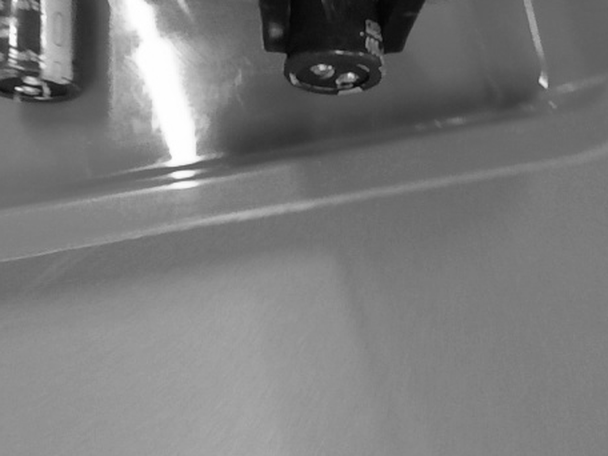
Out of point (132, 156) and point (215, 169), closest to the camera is point (215, 169).
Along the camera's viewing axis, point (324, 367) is 17.2 centimetres out.
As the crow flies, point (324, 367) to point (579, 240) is 9.6 centimetres.
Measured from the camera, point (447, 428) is 17.0 centimetres away.
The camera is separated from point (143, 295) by 17.3 centimetres.
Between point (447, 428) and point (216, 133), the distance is 12.3 centimetres.
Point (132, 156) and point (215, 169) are 4.4 centimetres apart.
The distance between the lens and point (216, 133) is 17.4 centimetres.
